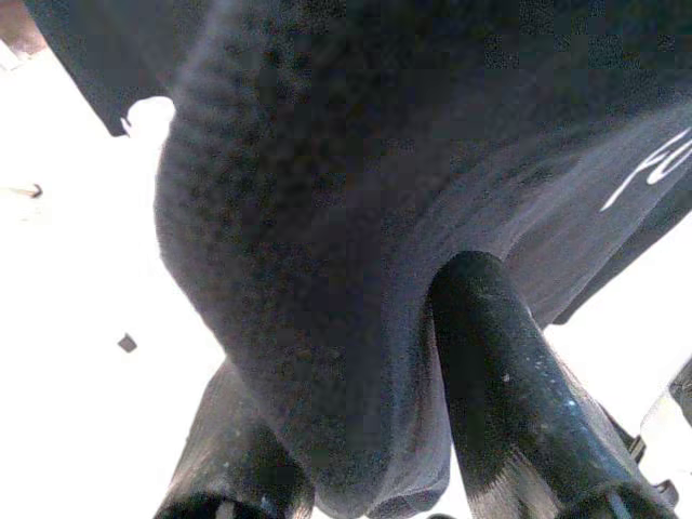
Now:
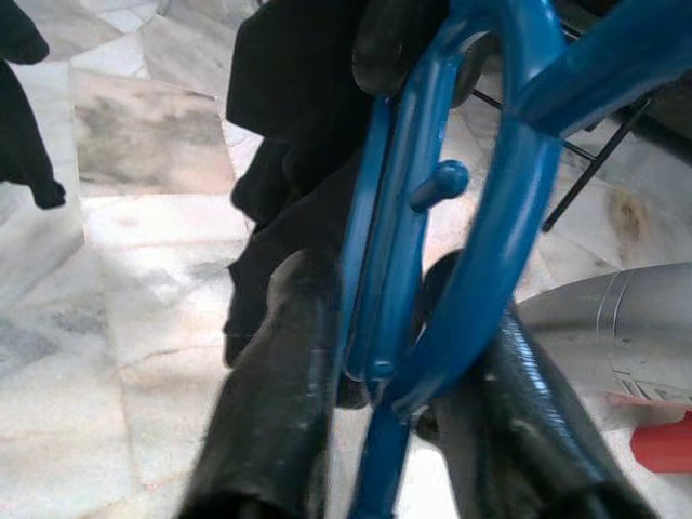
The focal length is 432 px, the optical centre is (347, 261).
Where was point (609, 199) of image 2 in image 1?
out of view
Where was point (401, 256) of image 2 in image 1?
moved
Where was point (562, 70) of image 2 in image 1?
moved
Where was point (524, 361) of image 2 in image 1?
on the gripper
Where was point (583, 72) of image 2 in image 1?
moved
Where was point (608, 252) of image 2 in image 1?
out of view
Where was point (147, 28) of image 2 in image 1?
out of view
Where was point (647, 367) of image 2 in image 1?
out of view
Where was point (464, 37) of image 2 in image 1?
moved
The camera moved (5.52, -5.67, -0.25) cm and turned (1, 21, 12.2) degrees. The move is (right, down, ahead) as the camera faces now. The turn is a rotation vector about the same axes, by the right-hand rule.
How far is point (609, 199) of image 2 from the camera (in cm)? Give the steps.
In image 1: out of view, so can't triangulate
Estimated depth ≈ 115.5 cm
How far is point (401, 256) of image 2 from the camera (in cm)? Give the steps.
In image 1: it moved, so can't triangulate
Estimated depth ≈ 9.9 cm
